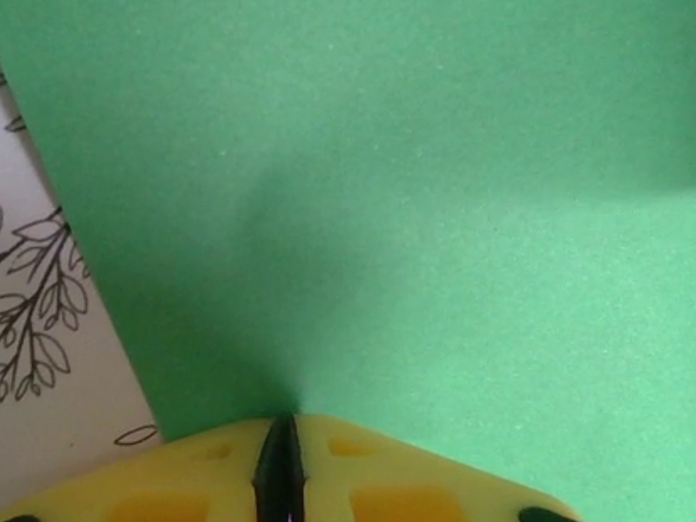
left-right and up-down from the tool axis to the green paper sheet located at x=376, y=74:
right by 1.1 cm and up by 5.2 cm
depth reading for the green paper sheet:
7.5 cm
